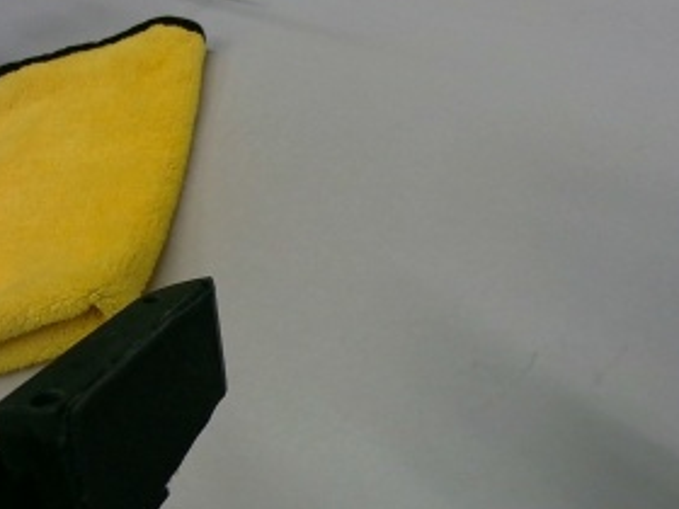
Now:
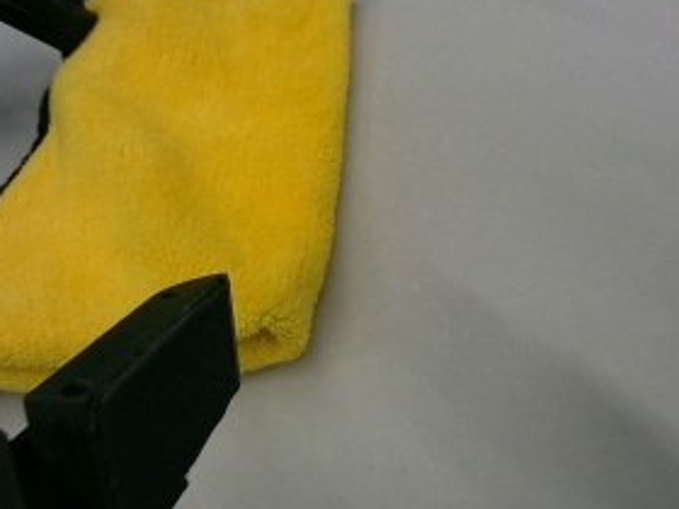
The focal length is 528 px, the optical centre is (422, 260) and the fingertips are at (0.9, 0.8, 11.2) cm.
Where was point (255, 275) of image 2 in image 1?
[88, 261]
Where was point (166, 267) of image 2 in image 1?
[15, 261]
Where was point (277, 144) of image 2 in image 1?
[130, 164]
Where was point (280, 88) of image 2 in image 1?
[137, 117]
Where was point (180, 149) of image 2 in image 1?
[46, 173]
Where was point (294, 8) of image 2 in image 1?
[154, 52]
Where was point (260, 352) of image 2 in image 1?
[87, 328]
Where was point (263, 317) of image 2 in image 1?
[90, 294]
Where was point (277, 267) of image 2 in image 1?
[109, 256]
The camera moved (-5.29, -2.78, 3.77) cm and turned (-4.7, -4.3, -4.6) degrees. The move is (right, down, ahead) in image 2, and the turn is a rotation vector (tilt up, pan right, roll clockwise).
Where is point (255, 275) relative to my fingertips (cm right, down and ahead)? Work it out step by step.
Same point in image 1: (88, 261)
Lens distortion: small
With the camera's turn undone = (88, 261) rotated by (4.7, 4.3, 4.6) degrees = (142, 194)
Parallax in x = 142 - 255 = -113 px
Pixels from centre = 142 - 422 = -280 px
Depth = (focal length * move right - pixels from centre * move ahead) / parallax = (528 * (-5.29) - (-280) * 3.77) / (-113) = (-2793.12 - (-1055.6)) / (-113) = -1737.52 / (-113) = 15.4 cm
Right of the camera = (x - centre x) * depth / focal length = (255 - 422) * 15.4 / 528 = -4.9 cm
Down from the camera = (y - centre y) * depth / focal length = (275 - 260) * 15.4 / 528 = 0.4 cm
From the fingertips = (right, down, depth) - fingertips = (-4.9, 0.4, 15.4) - (0.9, 0.8, 11.2) = (-5.8, -0.4, 4.2) cm
Between the fingers? no
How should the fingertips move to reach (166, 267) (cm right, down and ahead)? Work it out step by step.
Same point in image 1: (15, 261)
Lens distortion: small
With the camera's turn undone = (15, 261) rotated by (4.7, 4.3, 4.6) degrees = (76, 189)
Parallax in x = 76 - 166 = -90 px
Pixels from centre = 76 - 422 = -346 px
Depth = (focal length * move right - pixels from centre * move ahead) / parallax = (528 * (-5.29) - (-346) * 3.77) / (-90) = (-2793.12 - (-1304.42)) / (-90) = -1488.7 / (-90) = 16.5 cm
Right of the camera = (x - centre x) * depth / focal length = (166 - 422) * 16.5 / 528 = -8.0 cm
Down from the camera = (y - centre y) * depth / focal length = (267 - 260) * 16.5 / 528 = 0.2 cm
From the fingertips = (right, down, depth) - fingertips = (-8.0, 0.2, 16.5) - (0.9, 0.8, 11.2) = (-8.9, -0.6, 5.3) cm
Between the fingers? no
